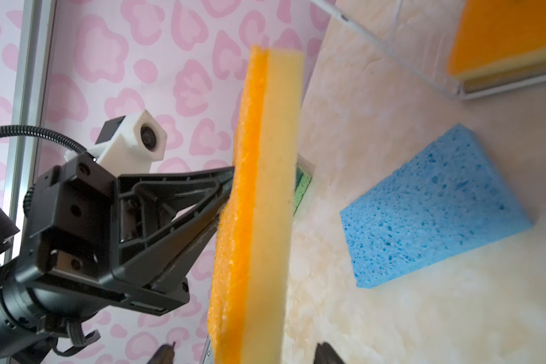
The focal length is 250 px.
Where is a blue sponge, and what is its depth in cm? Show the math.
Location: (442, 207)
Opposite edges: (392, 174), (447, 257)
Size in the image = √((447 − 392)² + (257 − 174)²) = 100 px
Physical size ≈ 7.4 cm
Depth = focal length × physical size ÷ size in the image = 250 × 7.4 ÷ 100 = 18.5 cm
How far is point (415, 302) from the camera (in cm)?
19.7
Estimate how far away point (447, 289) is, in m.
0.18
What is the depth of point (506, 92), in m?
0.17
